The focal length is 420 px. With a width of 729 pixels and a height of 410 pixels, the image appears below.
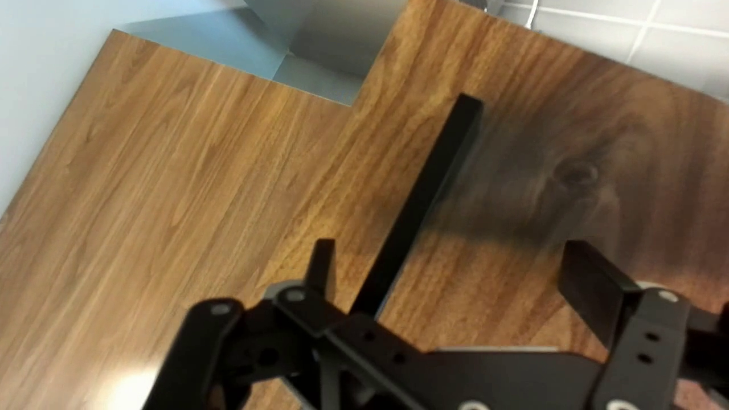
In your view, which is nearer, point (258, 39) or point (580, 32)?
point (580, 32)

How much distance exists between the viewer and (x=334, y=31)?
2.302 feet

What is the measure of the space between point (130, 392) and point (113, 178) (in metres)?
0.272

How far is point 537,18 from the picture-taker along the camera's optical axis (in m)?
0.751

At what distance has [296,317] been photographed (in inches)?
4.16

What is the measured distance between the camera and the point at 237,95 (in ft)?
1.624

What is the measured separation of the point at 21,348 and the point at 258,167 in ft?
1.290

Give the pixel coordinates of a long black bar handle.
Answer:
(424, 194)

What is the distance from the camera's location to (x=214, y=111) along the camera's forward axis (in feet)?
1.654

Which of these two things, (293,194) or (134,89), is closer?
(293,194)

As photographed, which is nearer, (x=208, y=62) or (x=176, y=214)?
(x=176, y=214)

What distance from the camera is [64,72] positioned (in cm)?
63.5

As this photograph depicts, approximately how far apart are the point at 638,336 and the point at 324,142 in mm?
358

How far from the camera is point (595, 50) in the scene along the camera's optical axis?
27.32 inches

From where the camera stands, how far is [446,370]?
0.080 m

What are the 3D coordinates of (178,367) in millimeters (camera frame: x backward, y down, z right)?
(-88, 34, -40)

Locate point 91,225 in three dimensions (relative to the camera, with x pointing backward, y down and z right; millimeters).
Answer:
(-537, 24, -354)

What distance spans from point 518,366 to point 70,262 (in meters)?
0.603
